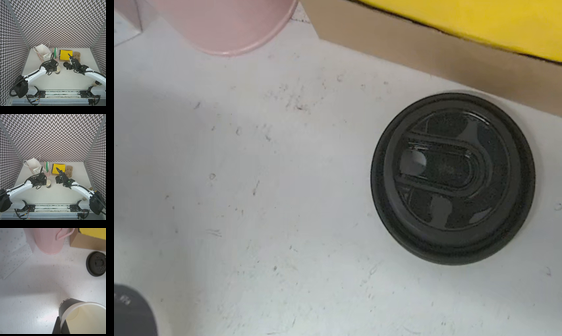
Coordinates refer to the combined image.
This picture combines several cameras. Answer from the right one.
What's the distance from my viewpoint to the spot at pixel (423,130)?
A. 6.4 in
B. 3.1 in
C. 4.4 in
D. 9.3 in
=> D
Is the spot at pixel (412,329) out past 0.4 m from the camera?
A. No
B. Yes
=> A
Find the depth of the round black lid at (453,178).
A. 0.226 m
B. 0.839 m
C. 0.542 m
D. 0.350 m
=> A
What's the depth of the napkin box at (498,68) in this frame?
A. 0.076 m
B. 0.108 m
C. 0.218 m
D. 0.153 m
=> C
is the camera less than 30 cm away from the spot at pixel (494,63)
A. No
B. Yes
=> B
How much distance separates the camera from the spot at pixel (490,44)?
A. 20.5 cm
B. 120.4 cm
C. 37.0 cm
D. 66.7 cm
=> A
